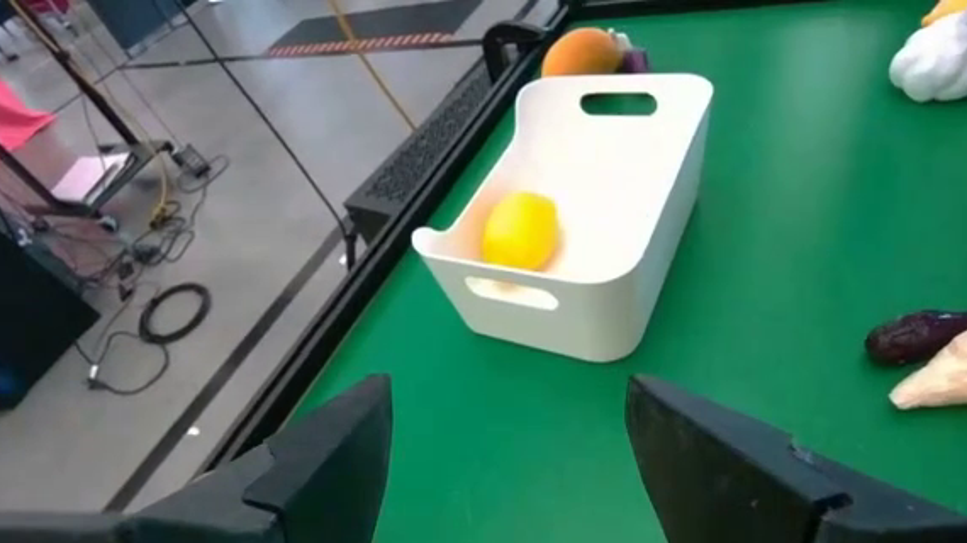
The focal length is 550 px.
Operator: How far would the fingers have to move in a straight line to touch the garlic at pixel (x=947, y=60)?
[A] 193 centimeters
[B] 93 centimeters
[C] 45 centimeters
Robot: C
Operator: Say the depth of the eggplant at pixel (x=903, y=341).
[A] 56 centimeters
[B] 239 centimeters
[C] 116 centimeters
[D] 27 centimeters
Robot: D
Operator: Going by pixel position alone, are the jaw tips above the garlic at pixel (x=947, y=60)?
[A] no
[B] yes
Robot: A
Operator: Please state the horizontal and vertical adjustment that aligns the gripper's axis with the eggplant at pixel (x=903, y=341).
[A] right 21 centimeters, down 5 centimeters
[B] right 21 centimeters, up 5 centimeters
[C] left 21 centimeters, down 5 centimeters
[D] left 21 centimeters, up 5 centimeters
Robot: A
